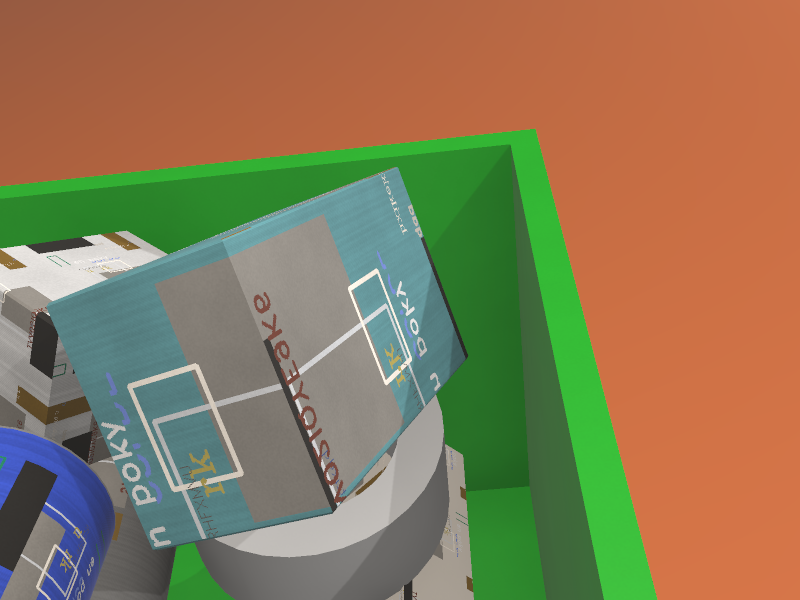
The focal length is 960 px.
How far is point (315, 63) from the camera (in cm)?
110.4
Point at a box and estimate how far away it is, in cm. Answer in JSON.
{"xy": [264, 361], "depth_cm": 26.1}
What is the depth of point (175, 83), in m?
1.11
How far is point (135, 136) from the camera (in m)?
1.00
